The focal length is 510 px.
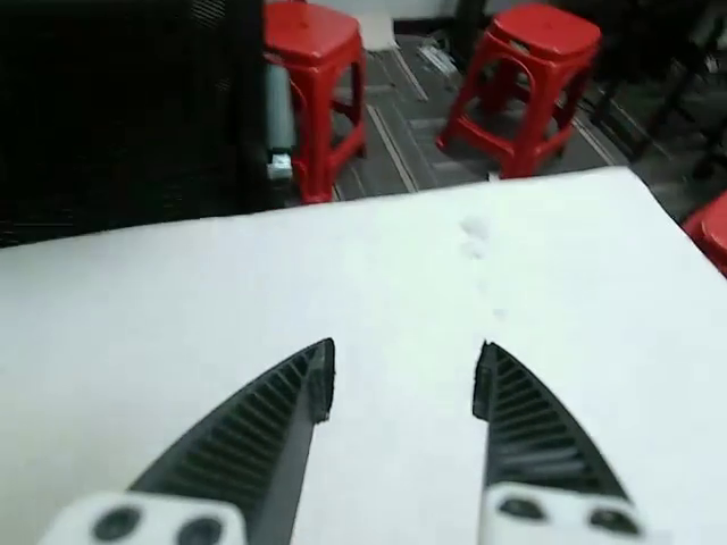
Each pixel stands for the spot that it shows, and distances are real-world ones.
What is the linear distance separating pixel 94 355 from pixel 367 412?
18.2 cm

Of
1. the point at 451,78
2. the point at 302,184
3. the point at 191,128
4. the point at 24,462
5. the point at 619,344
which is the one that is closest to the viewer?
the point at 24,462

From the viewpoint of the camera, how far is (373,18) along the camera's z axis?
182.4 centimetres

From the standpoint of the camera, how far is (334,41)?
3.673 feet

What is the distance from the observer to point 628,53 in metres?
1.746

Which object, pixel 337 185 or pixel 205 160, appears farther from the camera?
pixel 337 185

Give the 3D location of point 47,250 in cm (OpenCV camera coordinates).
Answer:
(-24.4, -1.7, 38.2)

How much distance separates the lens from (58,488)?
28.7cm

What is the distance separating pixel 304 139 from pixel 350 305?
0.926 metres

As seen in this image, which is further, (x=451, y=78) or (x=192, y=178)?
(x=451, y=78)

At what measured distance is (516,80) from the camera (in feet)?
4.860

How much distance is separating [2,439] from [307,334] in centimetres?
18.9

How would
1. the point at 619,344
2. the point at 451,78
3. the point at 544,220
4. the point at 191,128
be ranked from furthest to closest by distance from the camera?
the point at 451,78 > the point at 191,128 > the point at 544,220 > the point at 619,344

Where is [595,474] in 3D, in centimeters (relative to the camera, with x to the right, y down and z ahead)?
(3.7, 3.4, 8.6)

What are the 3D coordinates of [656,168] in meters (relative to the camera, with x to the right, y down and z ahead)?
(0.860, -0.319, 1.573)

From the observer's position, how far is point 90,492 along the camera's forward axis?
0.943 feet

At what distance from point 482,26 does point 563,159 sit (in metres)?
0.580

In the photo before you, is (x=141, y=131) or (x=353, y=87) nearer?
(x=141, y=131)

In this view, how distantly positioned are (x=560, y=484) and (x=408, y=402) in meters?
0.256

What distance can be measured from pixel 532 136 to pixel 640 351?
1075mm

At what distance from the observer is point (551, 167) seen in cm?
152.8

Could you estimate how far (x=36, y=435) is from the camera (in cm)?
30.3

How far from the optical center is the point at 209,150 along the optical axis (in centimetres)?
55.8
